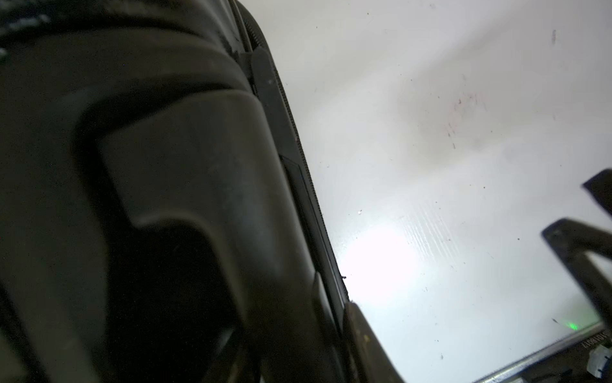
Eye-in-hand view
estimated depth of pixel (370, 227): 10.1in
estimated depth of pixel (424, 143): 9.7in
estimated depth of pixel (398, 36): 9.2in
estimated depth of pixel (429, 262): 10.3in
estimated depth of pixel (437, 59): 9.3in
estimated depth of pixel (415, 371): 10.9in
